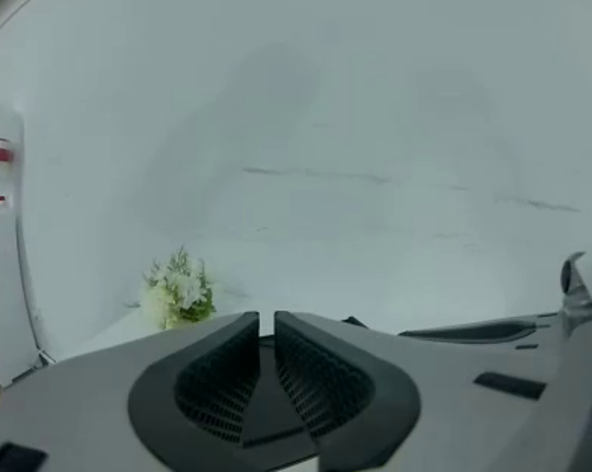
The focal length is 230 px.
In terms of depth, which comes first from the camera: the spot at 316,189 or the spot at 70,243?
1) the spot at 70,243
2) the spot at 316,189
2) the spot at 316,189
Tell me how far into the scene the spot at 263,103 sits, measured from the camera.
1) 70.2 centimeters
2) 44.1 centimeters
2) 44.1 centimeters
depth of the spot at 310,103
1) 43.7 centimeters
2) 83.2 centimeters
1) 43.7 centimeters
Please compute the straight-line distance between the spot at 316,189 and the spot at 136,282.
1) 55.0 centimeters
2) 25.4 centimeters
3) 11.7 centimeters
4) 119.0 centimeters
1) 55.0 centimeters
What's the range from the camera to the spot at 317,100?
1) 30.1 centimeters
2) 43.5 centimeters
2) 43.5 centimeters
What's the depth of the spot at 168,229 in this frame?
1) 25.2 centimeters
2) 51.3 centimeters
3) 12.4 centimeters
2) 51.3 centimeters
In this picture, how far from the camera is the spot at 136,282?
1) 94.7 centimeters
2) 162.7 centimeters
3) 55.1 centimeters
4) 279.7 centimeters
3) 55.1 centimeters
